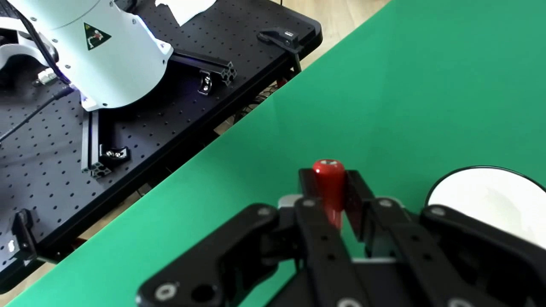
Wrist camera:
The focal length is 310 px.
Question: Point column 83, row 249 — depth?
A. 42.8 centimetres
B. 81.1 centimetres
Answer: A. 42.8 centimetres

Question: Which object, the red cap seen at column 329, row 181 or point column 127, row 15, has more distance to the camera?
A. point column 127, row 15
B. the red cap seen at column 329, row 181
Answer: A. point column 127, row 15

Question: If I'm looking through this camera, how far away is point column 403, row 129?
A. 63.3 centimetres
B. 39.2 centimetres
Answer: B. 39.2 centimetres

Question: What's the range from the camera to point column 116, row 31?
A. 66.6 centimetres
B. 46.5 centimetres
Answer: B. 46.5 centimetres

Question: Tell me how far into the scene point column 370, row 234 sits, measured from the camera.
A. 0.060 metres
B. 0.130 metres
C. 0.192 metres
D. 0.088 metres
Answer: B. 0.130 metres

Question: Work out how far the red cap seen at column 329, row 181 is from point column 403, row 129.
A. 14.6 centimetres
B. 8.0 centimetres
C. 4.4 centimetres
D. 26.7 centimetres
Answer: D. 26.7 centimetres

